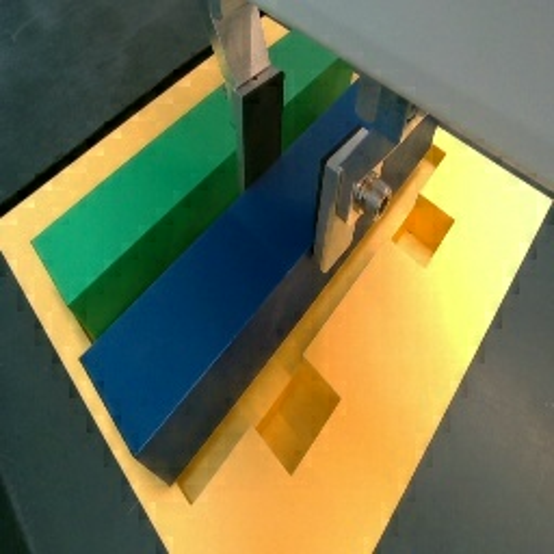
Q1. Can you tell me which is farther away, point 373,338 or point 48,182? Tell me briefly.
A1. That would be point 48,182.

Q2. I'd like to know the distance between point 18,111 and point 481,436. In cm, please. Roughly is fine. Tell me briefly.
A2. It comes to 37 cm.

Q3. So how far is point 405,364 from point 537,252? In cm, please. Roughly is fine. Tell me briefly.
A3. That's roughly 16 cm.

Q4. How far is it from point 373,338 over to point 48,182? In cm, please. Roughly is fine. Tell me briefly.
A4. The distance is about 20 cm.

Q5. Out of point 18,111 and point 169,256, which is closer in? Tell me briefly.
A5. Going with point 169,256.

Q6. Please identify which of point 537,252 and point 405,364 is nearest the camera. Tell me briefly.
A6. That would be point 405,364.

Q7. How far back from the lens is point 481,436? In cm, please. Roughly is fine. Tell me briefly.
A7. Estimated at 19 cm.

